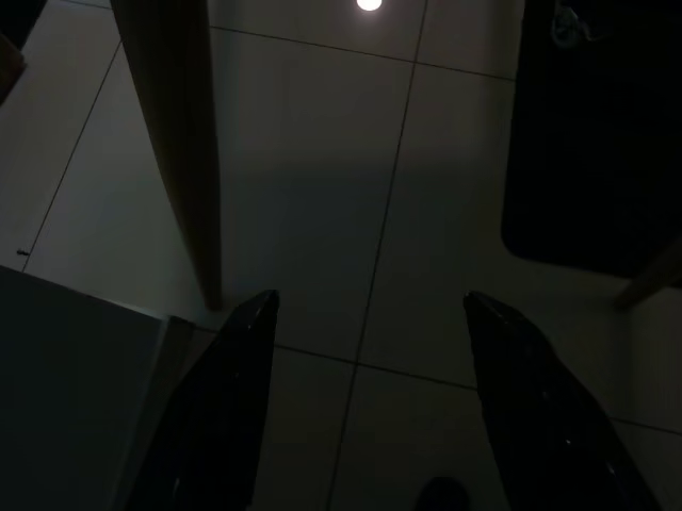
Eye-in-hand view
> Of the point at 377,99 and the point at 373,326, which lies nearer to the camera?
the point at 373,326
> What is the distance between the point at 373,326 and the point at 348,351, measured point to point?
about 5.8 centimeters
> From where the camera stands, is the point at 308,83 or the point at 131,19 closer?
the point at 131,19
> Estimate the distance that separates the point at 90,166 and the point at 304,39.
about 48.1 centimeters
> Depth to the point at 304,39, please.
about 85.8 centimeters
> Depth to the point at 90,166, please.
about 78.4 centimeters
